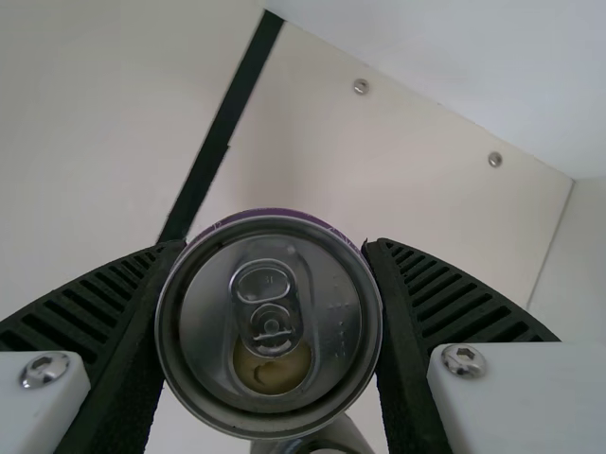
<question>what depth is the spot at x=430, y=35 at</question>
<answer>Approximately 25.4 cm.</answer>
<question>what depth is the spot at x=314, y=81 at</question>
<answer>Approximately 30.5 cm.</answer>
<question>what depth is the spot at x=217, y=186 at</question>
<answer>Approximately 29.0 cm.</answer>
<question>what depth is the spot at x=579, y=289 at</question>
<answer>Approximately 30.1 cm.</answer>
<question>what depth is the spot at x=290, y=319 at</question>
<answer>Approximately 8.8 cm.</answer>
